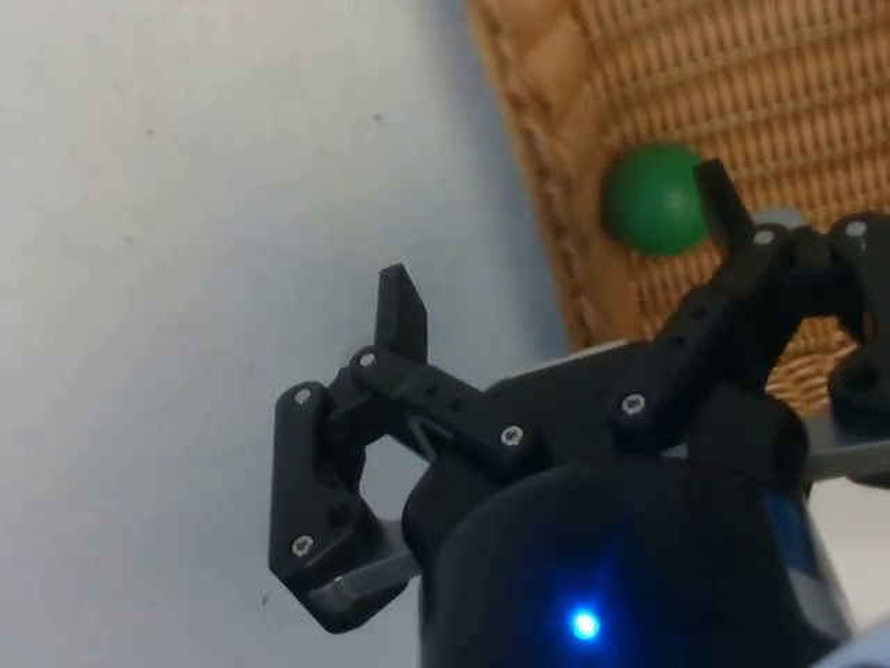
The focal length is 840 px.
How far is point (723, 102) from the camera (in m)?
0.335
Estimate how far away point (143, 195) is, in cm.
37.0
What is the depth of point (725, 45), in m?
0.323
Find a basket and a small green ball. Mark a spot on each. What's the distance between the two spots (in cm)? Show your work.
Basket: pixel (773, 86), depth ≈ 33.2 cm
Small green ball: pixel (654, 212), depth ≈ 32.8 cm
Difference in the image plane ≈ 6.8 cm
Depth difference = 33.2 - 32.8 = 0.4 cm
Total distance = √(difference in the image plane² + depth difference²) = √(6.8² + 0.4²) = 6.8 cm
